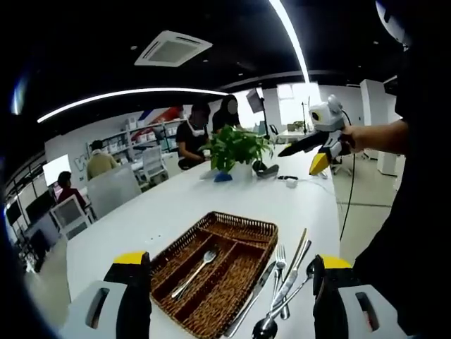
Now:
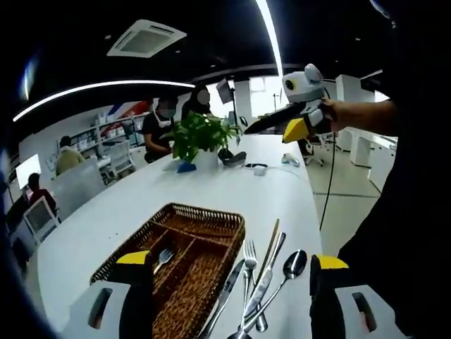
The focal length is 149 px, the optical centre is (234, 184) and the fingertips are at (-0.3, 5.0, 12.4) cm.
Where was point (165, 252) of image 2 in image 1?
[209, 253]
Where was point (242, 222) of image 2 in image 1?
[276, 230]
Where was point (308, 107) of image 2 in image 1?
[330, 139]
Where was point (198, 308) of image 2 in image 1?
[236, 298]
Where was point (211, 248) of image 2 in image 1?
[248, 250]
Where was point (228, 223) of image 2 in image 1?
[263, 230]
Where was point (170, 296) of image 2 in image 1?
[212, 289]
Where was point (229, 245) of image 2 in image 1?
[265, 248]
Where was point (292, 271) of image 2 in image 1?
[313, 272]
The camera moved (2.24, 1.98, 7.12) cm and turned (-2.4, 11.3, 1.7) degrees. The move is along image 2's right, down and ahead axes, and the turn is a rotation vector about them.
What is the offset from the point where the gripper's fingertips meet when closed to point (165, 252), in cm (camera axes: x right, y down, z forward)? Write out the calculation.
Match in image 1: (209, 253)
Lens distortion: too large to triangulate
Depth ≈ 29.8 cm
Right of the camera ≈ -16.4 cm
Down from the camera ≈ 16.0 cm
From the fingertips = (right, down, depth) − fingertips = (-16.4, 16.0, 29.8) − (-0.3, 5.0, 12.4) = (-16.1, 11.0, 17.4) cm
Between the fingers? no
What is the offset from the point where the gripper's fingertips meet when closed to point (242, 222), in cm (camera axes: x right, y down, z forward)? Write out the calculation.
Match in image 1: (276, 230)
Lens distortion: small
With the camera's turn undone = (276, 230) rotated by (2.4, -11.3, -1.7) degrees = (246, 221)
Parallax in x = 246 − 242 = 4 px, too small to triangulate
Depth ≈ 33.1 cm
Right of the camera ≈ 1.8 cm
Down from the camera ≈ 8.7 cm
From the fingertips = (right, down, depth) − fingertips = (1.8, 8.7, 33.1) − (-0.3, 5.0, 12.4) = (2.1, 3.7, 20.7) cm
Between the fingers? no
